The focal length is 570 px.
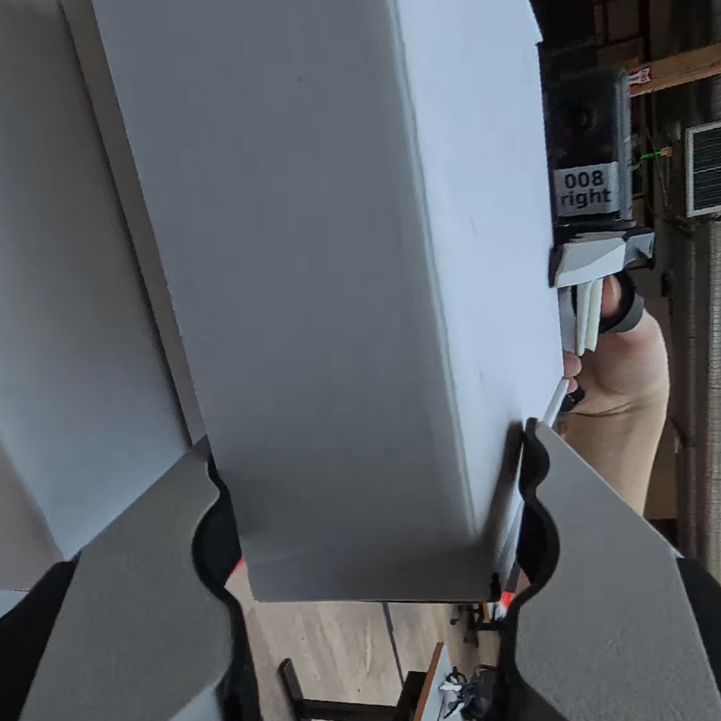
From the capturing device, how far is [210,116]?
0.333ft

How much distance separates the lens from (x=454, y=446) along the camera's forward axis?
0.10m

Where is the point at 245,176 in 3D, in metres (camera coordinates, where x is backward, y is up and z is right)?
(-0.101, 0.028, -0.018)

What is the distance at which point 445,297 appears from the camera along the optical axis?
99mm

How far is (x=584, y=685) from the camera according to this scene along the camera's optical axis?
6.3 centimetres

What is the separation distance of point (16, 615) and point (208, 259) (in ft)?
0.21

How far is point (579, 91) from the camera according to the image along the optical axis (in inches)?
14.24

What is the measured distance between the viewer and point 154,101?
10.3cm

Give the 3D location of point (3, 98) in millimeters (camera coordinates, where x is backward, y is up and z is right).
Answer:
(-153, 58, -82)

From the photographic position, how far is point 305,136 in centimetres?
9.8

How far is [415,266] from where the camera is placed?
96mm
